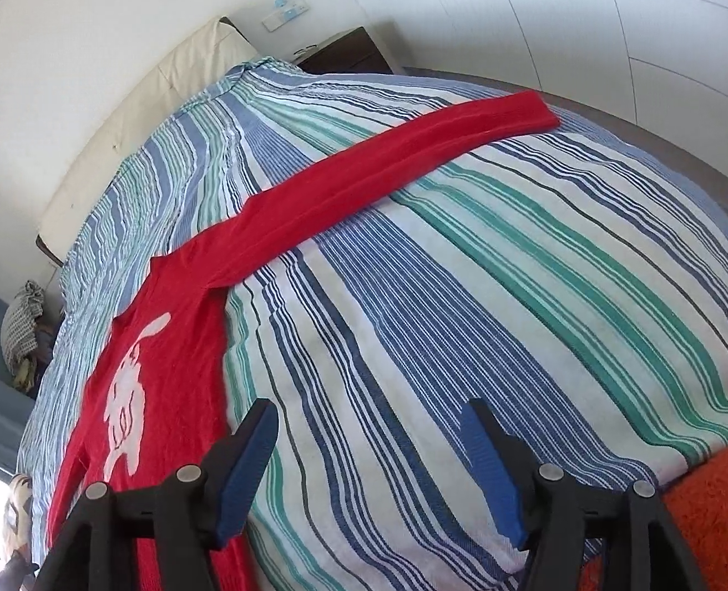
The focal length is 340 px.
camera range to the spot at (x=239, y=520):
67 millimetres.
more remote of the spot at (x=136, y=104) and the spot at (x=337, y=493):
The spot at (x=136, y=104).
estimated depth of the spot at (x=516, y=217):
175 millimetres.
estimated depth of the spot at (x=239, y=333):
270 millimetres.
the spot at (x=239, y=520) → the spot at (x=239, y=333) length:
217 millimetres.
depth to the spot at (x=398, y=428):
152 millimetres.
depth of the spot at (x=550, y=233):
158 millimetres.
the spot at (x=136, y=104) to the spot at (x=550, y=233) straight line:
1905 millimetres.
